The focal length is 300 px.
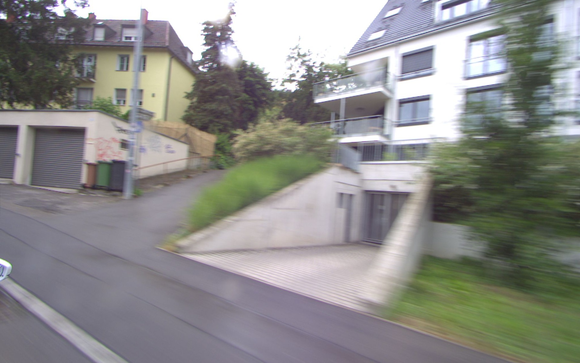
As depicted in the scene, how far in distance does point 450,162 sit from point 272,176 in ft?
16.4

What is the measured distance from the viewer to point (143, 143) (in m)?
13.7

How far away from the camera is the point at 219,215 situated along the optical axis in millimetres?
7006

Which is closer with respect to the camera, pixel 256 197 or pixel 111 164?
pixel 256 197

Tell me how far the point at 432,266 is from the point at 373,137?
1252 centimetres

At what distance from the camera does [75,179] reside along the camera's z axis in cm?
1158

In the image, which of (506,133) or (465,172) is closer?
(506,133)

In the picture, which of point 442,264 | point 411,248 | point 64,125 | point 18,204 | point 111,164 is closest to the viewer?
point 411,248

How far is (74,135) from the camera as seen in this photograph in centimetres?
1172

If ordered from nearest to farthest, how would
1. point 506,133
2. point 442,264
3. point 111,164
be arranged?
1. point 506,133
2. point 442,264
3. point 111,164

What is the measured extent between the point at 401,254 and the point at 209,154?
16435 millimetres

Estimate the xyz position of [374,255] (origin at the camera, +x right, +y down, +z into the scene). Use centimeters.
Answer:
(278, 211, 996)

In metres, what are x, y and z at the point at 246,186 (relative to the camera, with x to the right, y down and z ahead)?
(-1.13, -0.08, 7.50)

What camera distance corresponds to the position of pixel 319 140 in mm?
11390

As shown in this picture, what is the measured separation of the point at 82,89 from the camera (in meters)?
25.7

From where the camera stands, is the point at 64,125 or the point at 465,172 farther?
the point at 64,125

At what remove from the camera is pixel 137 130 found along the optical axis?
403 inches

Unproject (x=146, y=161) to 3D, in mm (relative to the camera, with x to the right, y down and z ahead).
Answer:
(-6799, -1254, 13977)

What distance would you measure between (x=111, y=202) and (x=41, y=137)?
19.2ft

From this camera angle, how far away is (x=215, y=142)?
64.6ft

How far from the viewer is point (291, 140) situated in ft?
36.2

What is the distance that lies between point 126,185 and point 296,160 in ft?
18.2

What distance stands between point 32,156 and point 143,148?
159 inches
